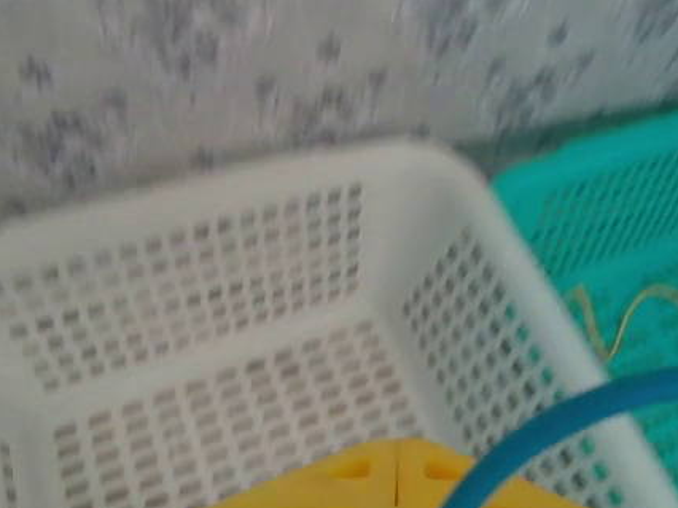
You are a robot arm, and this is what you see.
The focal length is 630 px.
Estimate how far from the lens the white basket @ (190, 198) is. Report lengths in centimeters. 26.9
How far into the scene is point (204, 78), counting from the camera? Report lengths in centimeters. 26.6
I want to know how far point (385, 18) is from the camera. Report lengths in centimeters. 26.1
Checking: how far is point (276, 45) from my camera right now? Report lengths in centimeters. 25.9
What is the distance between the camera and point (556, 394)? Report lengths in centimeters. 25.5
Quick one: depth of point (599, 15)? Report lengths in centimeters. 29.0
